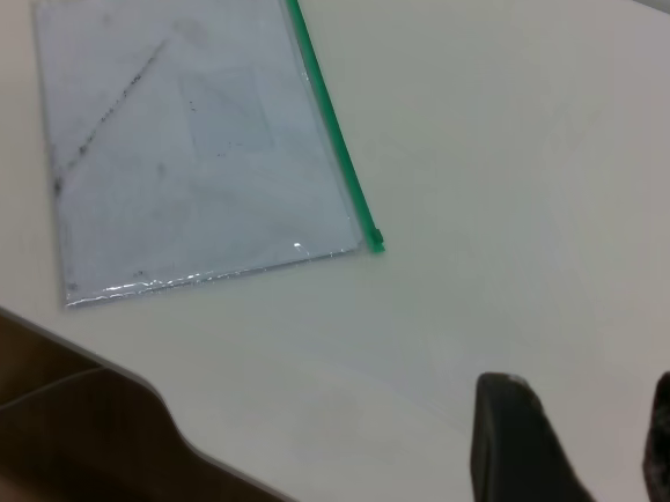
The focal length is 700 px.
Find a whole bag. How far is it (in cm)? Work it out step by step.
Pixel: (191, 133)
Edge pixels: (47, 153), (328, 104)
Span in pixels = √((328 − 47)² + (153 − 104)²) = 285 px
Physical span ≈ 22.7 cm
Depth = focal length × physical span ÷ span in pixels = 700 × 22.7 ÷ 285 = 55.8 cm
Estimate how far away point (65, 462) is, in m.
1.131
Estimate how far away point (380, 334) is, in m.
0.491
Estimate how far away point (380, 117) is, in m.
0.591
